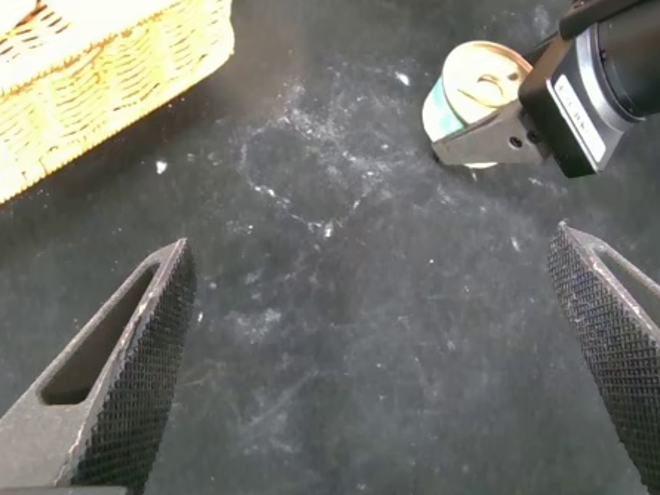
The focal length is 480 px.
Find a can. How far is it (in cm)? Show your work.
Pixel: (485, 68)
Edges: (423, 109), (518, 55)
Span in pixels = √((518 - 423)² + (109 - 55)²) = 109 px
Actual span ≈ 6.3 cm
Depth = focal length × actual span / span in pixels = 480 × 6.3 / 109 = 27.7 cm
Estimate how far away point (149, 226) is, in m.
0.233
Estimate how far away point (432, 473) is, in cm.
22.8
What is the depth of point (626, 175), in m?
0.317
